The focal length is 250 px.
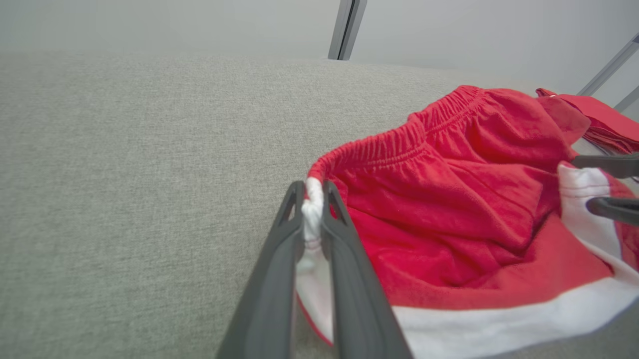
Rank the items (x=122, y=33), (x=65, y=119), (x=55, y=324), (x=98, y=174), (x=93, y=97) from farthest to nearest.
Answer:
(x=122, y=33), (x=93, y=97), (x=65, y=119), (x=98, y=174), (x=55, y=324)

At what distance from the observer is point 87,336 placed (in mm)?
101

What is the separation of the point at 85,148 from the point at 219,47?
1.607 ft

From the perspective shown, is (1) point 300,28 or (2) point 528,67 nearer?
(1) point 300,28

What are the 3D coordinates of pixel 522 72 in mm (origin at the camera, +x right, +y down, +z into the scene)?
(702, -344, 820)

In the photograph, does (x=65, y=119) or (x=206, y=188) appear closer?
(x=206, y=188)

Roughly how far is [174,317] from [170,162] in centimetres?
10.0

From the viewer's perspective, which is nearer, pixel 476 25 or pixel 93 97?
pixel 93 97

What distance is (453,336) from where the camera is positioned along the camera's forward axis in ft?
0.345

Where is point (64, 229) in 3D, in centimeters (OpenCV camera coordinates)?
(-14.0, 3.2, 12.7)

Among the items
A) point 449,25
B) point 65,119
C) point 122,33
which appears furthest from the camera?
point 449,25

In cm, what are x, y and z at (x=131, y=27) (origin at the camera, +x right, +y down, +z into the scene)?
(-39.9, -30.7, 49.9)

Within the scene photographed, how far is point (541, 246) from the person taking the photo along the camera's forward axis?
0.132 metres

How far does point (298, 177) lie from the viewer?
0.581ft

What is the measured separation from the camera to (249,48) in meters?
0.583

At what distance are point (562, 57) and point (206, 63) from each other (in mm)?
1136

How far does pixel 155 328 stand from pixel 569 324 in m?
0.191

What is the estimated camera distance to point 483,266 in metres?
0.137

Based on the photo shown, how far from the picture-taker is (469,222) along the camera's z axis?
0.138m

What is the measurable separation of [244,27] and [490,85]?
1.677 feet

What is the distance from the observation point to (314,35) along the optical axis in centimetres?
60.1

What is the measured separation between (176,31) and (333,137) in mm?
530

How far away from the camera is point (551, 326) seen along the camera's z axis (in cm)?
10.5
